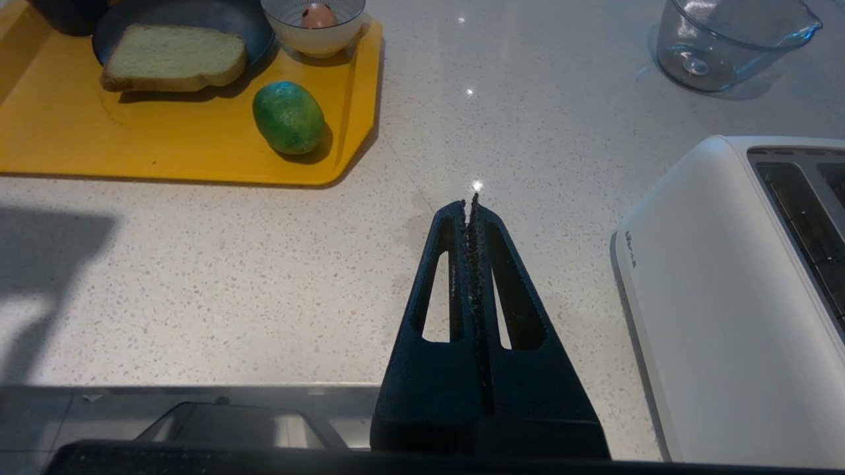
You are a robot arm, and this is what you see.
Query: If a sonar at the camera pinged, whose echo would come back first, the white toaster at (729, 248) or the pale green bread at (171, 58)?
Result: the white toaster
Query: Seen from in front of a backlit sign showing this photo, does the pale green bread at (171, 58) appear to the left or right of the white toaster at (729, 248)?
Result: left
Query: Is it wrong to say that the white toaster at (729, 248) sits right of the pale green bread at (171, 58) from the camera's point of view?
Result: no
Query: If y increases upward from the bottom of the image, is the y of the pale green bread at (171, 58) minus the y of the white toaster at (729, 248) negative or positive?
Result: positive
